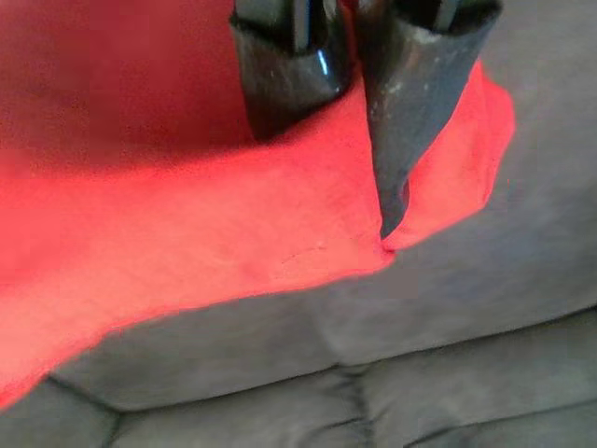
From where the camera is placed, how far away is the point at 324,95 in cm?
5.4

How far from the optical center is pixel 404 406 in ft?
2.091

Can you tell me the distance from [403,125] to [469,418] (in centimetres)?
68.3

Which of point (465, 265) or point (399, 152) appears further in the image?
point (465, 265)

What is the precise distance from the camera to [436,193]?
0.298 ft

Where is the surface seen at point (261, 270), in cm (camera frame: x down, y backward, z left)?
(0.8, -6.8, 0.7)

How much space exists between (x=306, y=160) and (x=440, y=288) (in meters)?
0.517

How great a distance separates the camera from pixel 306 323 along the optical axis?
57.6 centimetres

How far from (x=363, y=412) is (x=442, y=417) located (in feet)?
0.452

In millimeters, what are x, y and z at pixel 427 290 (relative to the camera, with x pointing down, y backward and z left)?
(89, -525, -181)

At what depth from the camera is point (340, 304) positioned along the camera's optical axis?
541mm

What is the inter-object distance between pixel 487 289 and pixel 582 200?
0.560 feet

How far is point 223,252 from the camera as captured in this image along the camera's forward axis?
0.063m

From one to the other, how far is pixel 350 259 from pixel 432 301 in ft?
1.679

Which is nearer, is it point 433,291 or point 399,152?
point 399,152

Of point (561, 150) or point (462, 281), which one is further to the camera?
point (462, 281)

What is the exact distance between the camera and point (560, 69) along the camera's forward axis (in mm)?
356

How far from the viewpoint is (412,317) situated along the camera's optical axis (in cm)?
56.9

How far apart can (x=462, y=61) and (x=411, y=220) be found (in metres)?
0.048

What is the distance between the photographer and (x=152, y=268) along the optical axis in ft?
0.215

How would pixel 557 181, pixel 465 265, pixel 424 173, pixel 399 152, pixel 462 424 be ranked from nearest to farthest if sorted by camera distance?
pixel 399 152, pixel 424 173, pixel 557 181, pixel 465 265, pixel 462 424

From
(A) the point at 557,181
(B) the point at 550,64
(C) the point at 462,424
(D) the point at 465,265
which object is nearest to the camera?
(B) the point at 550,64

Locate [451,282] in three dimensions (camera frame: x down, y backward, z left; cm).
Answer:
(7.6, -51.6, -21.2)
